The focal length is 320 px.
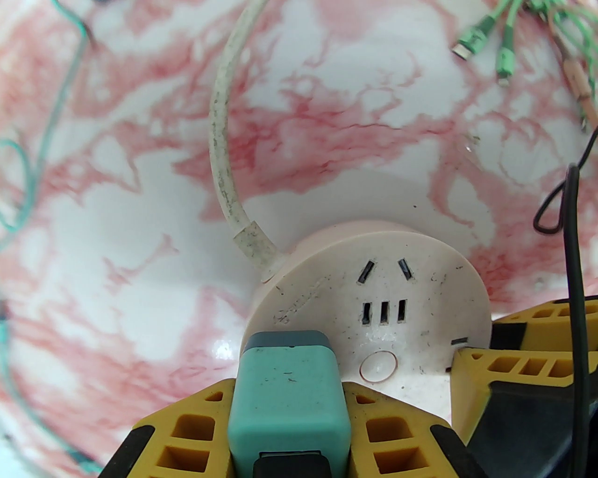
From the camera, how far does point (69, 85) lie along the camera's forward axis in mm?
125

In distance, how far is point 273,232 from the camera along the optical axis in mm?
131

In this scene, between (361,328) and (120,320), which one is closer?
(361,328)

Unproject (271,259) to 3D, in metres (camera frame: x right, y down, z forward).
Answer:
(-0.007, 0.007, 0.117)

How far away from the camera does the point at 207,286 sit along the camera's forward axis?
0.454 feet

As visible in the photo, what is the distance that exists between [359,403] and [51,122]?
201mm

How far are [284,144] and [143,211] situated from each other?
0.233 ft

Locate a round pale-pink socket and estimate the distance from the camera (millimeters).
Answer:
(411, 280), 98 millimeters

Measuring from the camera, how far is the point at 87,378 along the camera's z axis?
6.26 inches

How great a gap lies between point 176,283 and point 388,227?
0.315 feet

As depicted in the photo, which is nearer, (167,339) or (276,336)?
(276,336)

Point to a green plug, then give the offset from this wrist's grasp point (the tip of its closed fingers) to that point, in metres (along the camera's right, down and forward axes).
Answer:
(287,397), offset (0.005, -0.011, -0.028)

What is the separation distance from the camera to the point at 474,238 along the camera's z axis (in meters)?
0.125

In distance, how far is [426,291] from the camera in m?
0.099

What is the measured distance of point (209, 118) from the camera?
0.407 feet

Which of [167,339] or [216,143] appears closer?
[216,143]

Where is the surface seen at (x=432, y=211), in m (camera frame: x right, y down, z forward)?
(0.061, -0.012, 0.124)

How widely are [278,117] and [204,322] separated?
0.098 metres

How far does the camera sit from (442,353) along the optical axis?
10.3 centimetres
